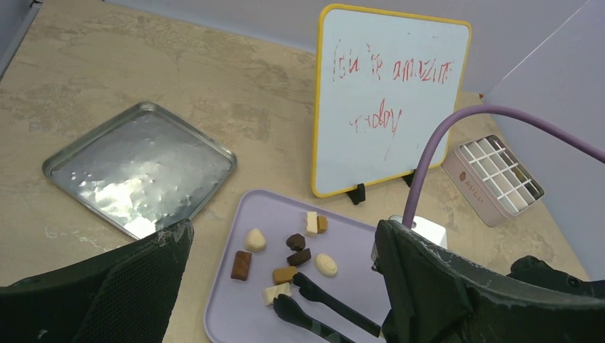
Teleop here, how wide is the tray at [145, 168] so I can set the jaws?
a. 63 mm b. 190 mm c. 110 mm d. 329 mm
b
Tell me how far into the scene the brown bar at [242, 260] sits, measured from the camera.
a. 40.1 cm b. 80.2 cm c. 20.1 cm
a
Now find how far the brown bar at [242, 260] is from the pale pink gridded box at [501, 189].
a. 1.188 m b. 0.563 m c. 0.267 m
b
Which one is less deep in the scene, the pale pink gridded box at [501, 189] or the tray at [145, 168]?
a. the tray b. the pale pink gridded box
a
